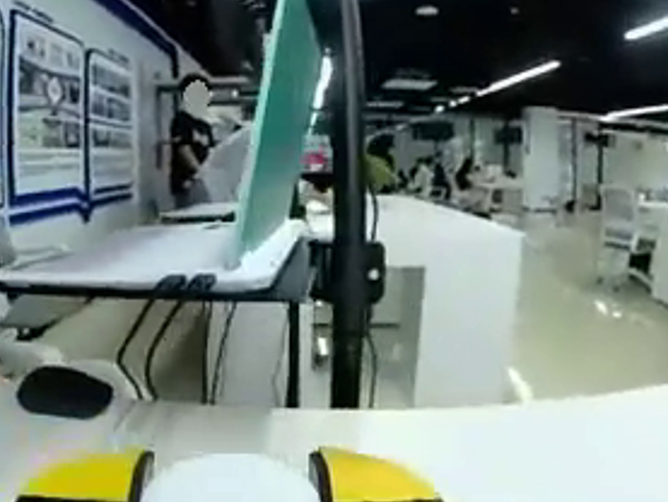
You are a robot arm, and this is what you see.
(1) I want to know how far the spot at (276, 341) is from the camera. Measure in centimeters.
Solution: The camera is 165.7cm from the spot at (276, 341).
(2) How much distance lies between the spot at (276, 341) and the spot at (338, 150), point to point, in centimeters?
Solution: I'd say 122.8cm.
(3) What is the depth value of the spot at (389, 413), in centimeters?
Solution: It's roughly 47.3cm from the lens.
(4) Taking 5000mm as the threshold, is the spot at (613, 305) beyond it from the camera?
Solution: No
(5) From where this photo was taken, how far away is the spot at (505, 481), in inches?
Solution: Depth: 14.1in.
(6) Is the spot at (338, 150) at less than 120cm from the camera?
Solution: Yes
